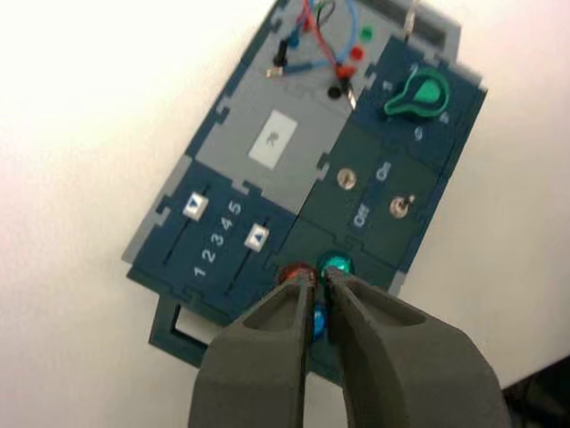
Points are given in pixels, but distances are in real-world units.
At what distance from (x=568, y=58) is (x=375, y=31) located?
0.307 meters

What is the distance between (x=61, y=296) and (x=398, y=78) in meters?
0.387

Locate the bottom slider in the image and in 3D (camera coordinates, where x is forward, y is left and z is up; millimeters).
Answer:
(257, 238), at (322, 22, -20)

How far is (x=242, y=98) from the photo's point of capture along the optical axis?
33.9 cm

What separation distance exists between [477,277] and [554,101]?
0.251 metres

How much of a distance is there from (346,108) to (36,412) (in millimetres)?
407

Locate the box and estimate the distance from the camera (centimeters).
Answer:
(272, 191), 33.2 centimeters

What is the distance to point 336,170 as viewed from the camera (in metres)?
0.342

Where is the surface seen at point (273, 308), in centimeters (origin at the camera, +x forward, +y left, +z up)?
(10.0, 0.3, -2.5)

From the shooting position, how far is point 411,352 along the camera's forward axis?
0.077m

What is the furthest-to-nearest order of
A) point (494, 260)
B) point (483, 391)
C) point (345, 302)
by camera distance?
point (494, 260)
point (345, 302)
point (483, 391)

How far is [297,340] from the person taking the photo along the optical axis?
0.083 m

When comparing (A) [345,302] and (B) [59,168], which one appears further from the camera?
(B) [59,168]

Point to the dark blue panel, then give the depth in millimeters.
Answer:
[172,245], 315 millimeters

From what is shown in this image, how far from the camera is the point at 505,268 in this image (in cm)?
44.3

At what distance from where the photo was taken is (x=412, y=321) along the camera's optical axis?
0.301 feet

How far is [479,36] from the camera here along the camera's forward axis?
1.558ft

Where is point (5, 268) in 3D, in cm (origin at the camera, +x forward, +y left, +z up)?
(37.5, 27.0, -5.3)

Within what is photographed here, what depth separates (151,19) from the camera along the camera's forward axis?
422 millimetres

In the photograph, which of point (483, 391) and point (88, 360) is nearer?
point (483, 391)
